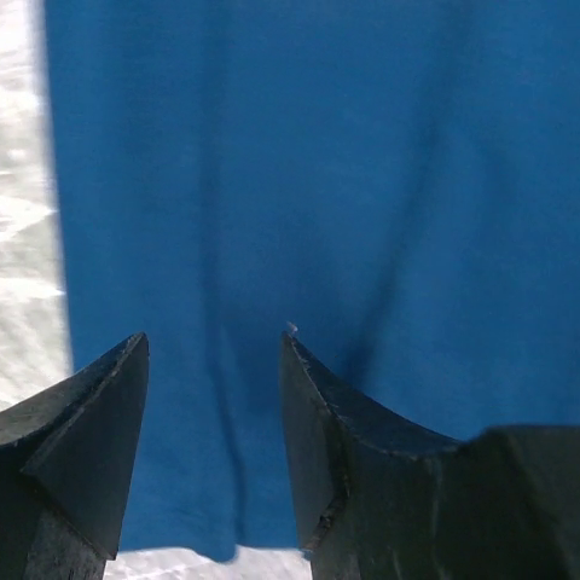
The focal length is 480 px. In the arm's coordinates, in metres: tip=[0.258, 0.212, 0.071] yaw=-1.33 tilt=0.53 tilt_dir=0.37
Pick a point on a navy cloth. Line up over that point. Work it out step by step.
Navy cloth: at (372, 174)
Where the gripper would land: (227, 285)
Gap right in the picture ≈ 0.056 m
Gap up in the picture ≈ 0.047 m
Picture right, in the arm's axes = (cos(yaw), sin(yaw)) = (cos(-1.33), sin(-1.33)) = (0.238, -0.971)
Picture up, in the arm's axes = (-sin(yaw), cos(yaw)) = (0.971, 0.238)
Move = gap right × picture right + gap up × picture up = 0.056 × (0.238, -0.971) + 0.047 × (0.971, 0.238) = (0.059, -0.043) m
New position = tip + move = (0.258, 0.212) + (0.059, -0.043) = (0.317, 0.169) m
Distance to move = √(0.059² + (-0.043)²) = 0.073 m
Lined up to begin with (within 0.02 m)? 0.073 ≥ 0.02, so no
